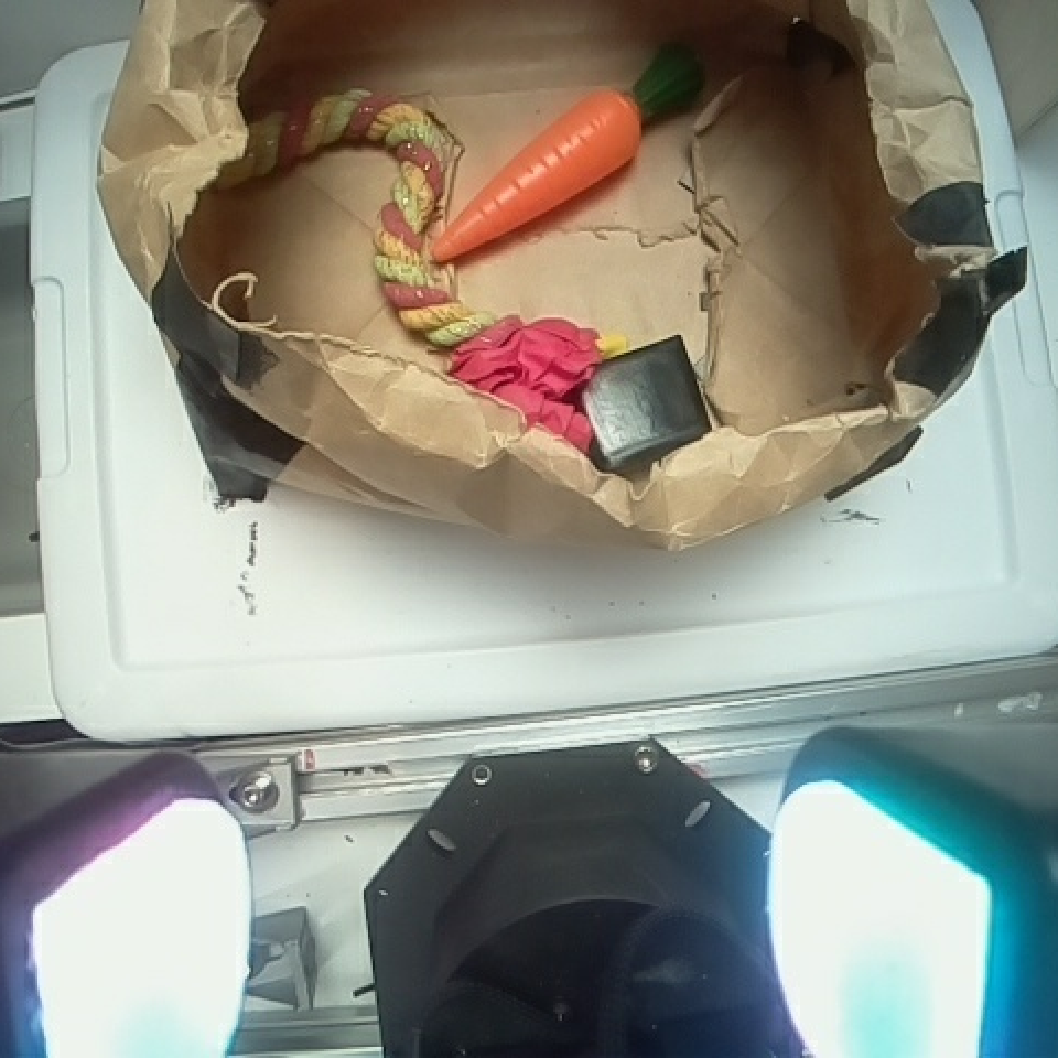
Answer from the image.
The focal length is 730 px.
The true length of the toy carrot, not its pixel size, is 12.8 cm.
The estimated width of the toy carrot is 2.5 cm.
The toy carrot has a depth from the camera of 27.0 cm.
